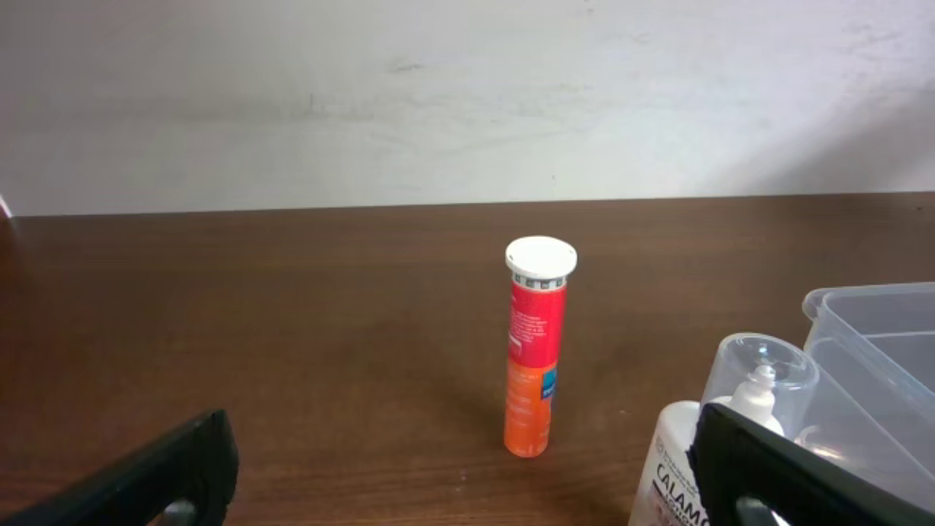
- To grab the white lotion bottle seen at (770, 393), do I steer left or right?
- right
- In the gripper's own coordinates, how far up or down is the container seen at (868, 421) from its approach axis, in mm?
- down 104 mm
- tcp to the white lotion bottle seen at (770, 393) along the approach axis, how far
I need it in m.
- 0.063 m
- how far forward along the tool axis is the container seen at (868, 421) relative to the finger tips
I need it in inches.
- 4.3 in
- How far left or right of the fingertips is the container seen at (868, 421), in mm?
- right 204 mm
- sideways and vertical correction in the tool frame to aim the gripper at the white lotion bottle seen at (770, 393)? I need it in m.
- right 0.111 m; down 0.046 m
